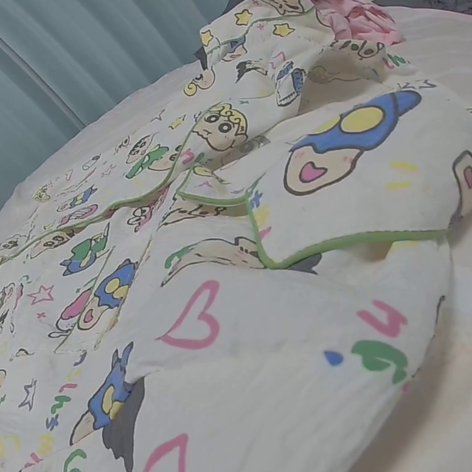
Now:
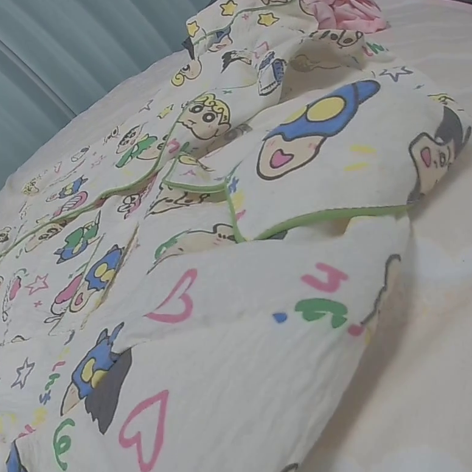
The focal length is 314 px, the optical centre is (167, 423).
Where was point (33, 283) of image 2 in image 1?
[36, 293]
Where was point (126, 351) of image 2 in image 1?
[139, 381]
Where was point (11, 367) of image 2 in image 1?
[18, 384]
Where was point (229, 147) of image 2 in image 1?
[246, 159]
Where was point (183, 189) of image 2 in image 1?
[198, 201]
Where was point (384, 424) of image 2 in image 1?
out of view
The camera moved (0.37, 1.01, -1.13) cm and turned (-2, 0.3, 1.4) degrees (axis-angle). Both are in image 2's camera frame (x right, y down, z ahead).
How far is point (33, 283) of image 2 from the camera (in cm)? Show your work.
In image 1: (36, 293)
Lens distortion: too large to triangulate
Estimated depth ~ 24.3 cm
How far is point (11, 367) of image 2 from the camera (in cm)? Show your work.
In image 1: (18, 384)
Lens distortion: too large to triangulate
Estimated depth ~ 21.7 cm
